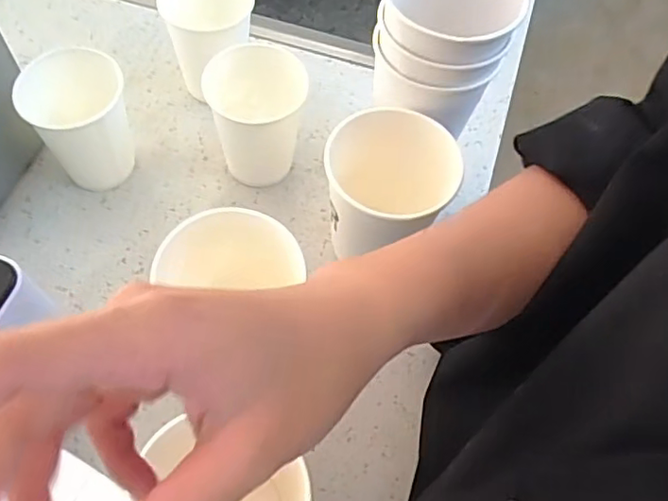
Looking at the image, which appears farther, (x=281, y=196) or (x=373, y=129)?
(x=281, y=196)

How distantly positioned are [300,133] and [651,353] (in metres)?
0.372

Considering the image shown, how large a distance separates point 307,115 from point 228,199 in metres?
0.109

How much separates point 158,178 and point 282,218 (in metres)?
0.111

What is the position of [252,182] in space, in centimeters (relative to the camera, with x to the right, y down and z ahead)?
(-6.9, -5.7, 49.0)

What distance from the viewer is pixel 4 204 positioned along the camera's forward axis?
46.2 centimetres

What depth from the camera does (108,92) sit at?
413mm

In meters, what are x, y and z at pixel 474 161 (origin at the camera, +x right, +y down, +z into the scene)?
(0.122, -0.078, 0.521)

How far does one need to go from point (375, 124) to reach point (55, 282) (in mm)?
268

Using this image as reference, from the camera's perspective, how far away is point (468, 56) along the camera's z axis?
36.0 centimetres

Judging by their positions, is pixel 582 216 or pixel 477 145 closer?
pixel 582 216

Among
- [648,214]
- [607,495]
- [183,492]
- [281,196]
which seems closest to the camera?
[183,492]

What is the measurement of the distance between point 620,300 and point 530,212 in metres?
0.067

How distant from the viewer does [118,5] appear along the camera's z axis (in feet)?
1.885

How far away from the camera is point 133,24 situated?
56.4cm

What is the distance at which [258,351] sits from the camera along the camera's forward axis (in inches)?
6.35

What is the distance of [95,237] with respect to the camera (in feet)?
1.501

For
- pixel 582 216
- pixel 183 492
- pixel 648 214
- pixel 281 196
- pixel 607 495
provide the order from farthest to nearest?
pixel 281 196, pixel 582 216, pixel 648 214, pixel 607 495, pixel 183 492

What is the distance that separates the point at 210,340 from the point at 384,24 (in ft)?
0.947

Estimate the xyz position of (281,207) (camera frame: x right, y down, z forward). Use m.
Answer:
(-0.044, -0.036, 0.486)

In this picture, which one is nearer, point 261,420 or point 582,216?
point 261,420

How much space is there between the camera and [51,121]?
39.4 centimetres

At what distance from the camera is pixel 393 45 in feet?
1.225
